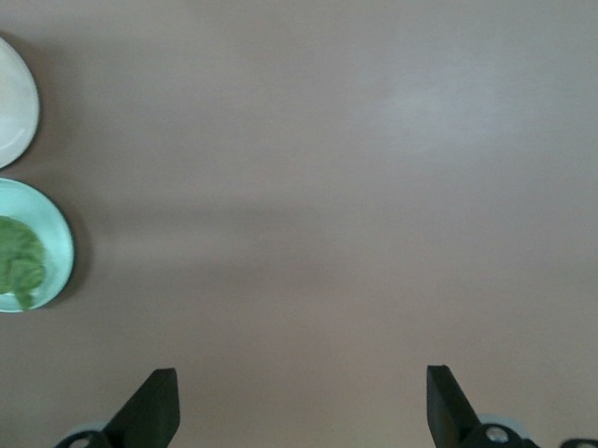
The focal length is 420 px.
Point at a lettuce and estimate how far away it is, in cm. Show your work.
Position in the image: (12, 258)
Endpoints: (13, 219), (13, 293)
Size in the image = 293 - 219 = 74 px
Real size ≈ 10.9 cm
Distance = focal length × real size / size in the image = 420 × 10.9 / 74 = 61.9 cm
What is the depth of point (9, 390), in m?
0.66
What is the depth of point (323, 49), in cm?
56.5
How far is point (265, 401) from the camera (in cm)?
65.3
